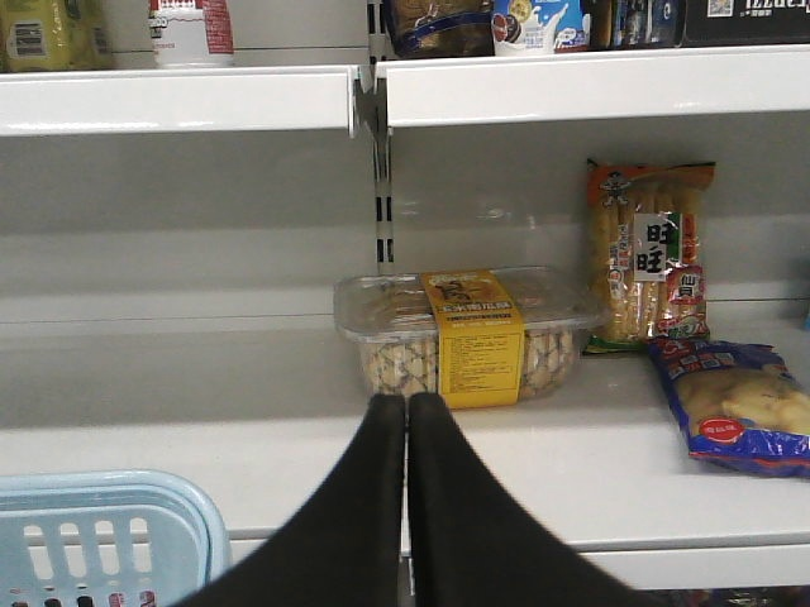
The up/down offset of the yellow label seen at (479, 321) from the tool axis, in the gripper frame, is 14.3 centimetres down.
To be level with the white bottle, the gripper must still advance 33.1 centimetres.
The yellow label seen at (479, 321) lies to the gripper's right.
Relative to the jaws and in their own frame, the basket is 13.8 centimetres left, 16.5 centimetres down and 15.4 centimetres forward.
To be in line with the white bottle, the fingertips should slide 13.3 centimetres left.
